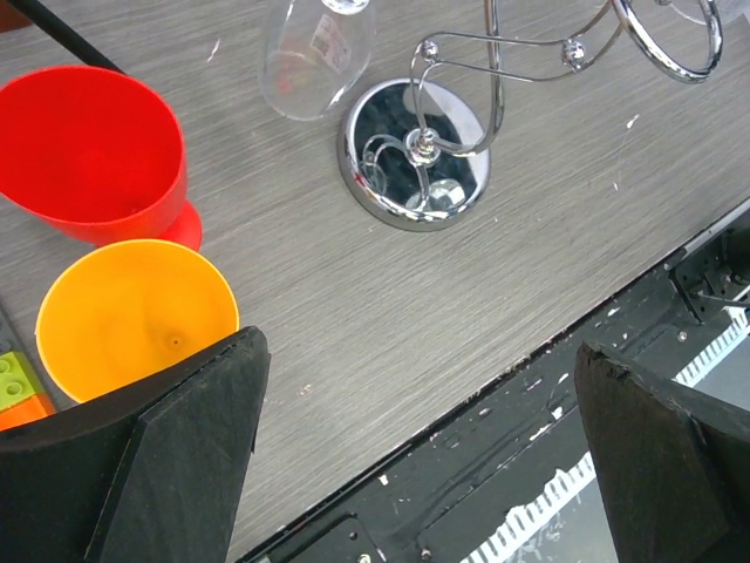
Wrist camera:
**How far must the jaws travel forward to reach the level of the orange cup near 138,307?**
10 cm.

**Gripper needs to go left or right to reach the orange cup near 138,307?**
Left.

